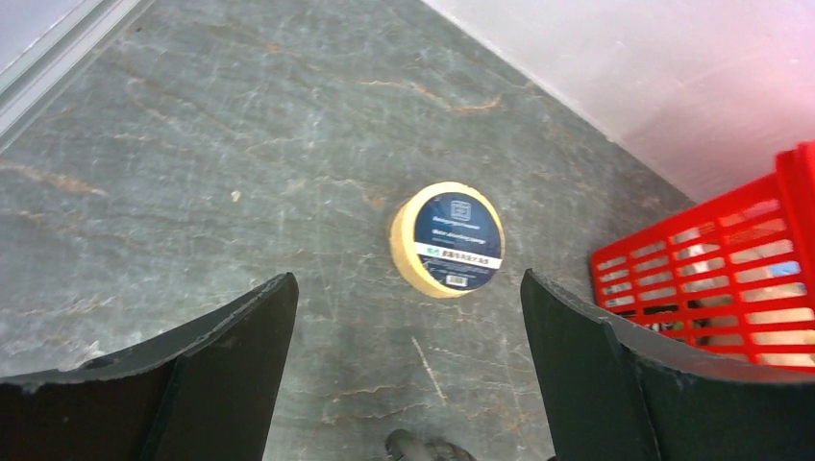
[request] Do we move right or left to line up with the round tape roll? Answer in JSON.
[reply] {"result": "right"}
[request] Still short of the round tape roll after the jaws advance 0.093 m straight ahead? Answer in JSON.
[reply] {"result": true}
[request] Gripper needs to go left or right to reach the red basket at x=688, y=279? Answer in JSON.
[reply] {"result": "right"}
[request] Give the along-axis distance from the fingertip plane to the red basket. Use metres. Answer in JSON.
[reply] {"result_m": 0.120}
